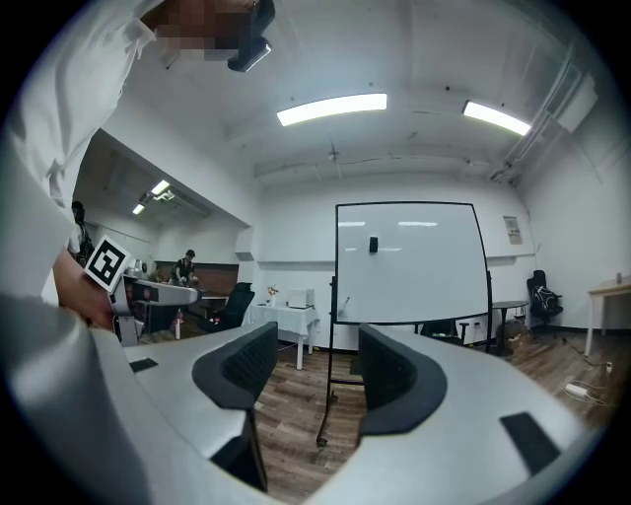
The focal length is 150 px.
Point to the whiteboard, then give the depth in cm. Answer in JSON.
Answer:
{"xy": [409, 260], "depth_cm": 95.8}

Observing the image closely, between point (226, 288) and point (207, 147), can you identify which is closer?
point (207, 147)

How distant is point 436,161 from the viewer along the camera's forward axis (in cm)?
200.4

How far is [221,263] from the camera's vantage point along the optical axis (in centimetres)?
313.1

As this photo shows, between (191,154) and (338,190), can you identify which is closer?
(191,154)

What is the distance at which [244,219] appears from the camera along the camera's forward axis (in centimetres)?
259.2

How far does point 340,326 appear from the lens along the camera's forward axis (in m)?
2.20

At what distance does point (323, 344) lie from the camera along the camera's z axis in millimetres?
2198

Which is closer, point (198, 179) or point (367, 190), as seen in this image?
point (198, 179)

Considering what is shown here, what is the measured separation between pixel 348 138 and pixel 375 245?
2.07 meters

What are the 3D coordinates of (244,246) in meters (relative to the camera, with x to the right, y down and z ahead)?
(-1.400, -0.083, 2.703)

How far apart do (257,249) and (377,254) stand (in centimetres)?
238.4

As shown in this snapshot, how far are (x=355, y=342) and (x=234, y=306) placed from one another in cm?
198.5

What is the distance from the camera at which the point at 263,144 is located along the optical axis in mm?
2225

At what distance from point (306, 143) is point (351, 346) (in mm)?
3405

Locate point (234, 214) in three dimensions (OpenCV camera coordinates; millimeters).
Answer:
(-1431, -621, 2358)

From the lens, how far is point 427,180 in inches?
88.30

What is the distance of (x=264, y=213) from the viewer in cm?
298.6
